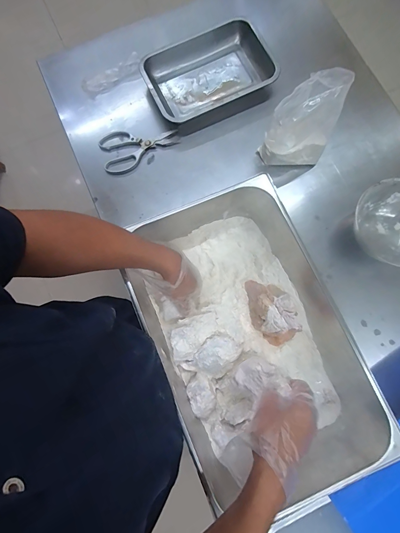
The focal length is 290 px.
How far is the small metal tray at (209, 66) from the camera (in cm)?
72.7
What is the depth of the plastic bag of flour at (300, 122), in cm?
61.5
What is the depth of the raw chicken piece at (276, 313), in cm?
57.6
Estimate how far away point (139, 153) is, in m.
0.703
